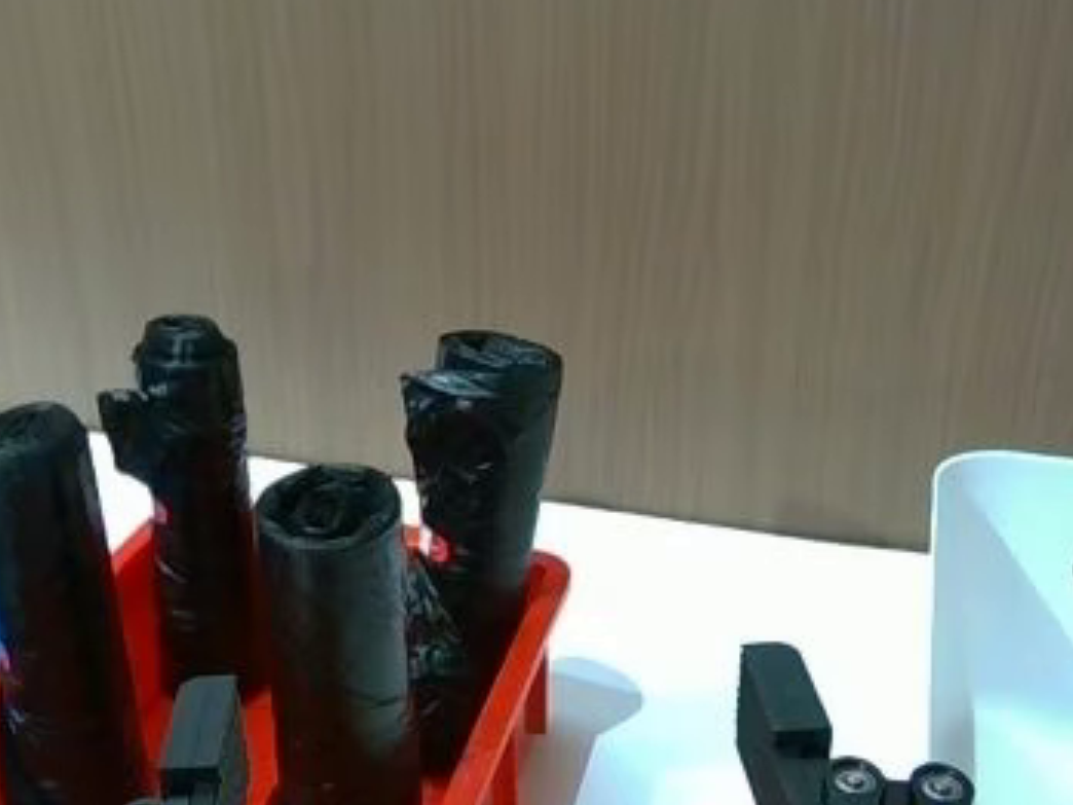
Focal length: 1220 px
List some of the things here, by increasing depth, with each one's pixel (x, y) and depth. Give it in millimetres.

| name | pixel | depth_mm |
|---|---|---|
| black plastic bag roll | [479, 424] | 419 |
| black plastic bag roll | [180, 430] | 448 |

